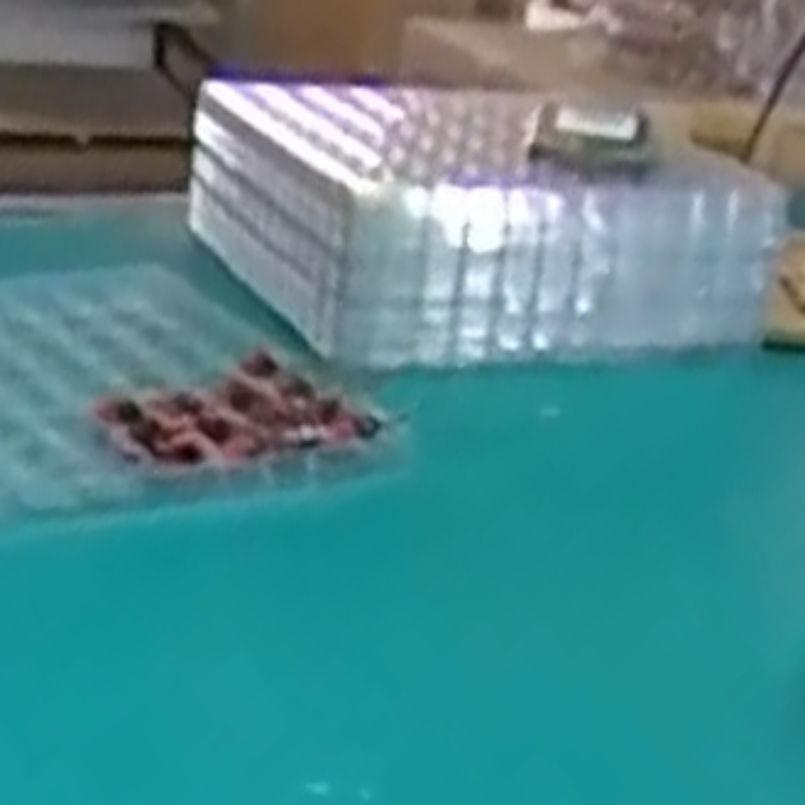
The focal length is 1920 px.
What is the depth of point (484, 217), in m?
1.15
